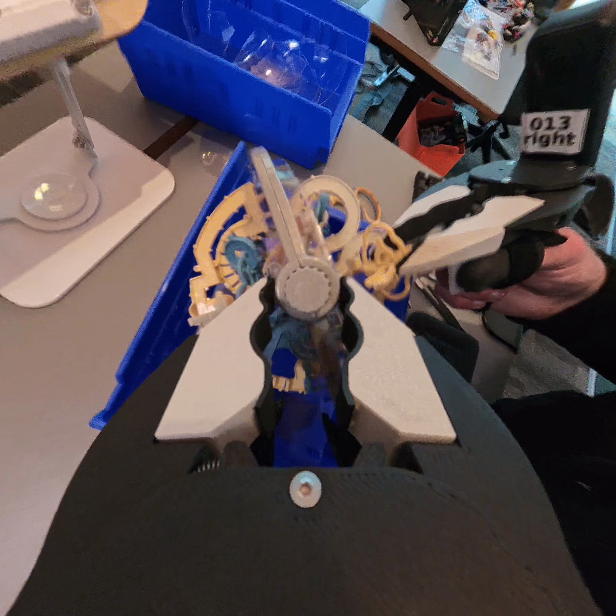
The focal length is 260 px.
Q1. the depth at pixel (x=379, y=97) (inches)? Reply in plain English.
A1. The camera is separated from pixel (x=379, y=97) by 77.8 in.

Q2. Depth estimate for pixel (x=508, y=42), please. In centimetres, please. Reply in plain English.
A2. From the viewpoint of this photo, pixel (x=508, y=42) is 132.7 cm away.

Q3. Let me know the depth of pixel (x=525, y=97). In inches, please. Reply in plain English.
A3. Along the camera's viewing axis, pixel (x=525, y=97) is 7.2 in out.

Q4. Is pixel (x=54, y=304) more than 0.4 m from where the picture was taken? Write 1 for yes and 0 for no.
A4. 0

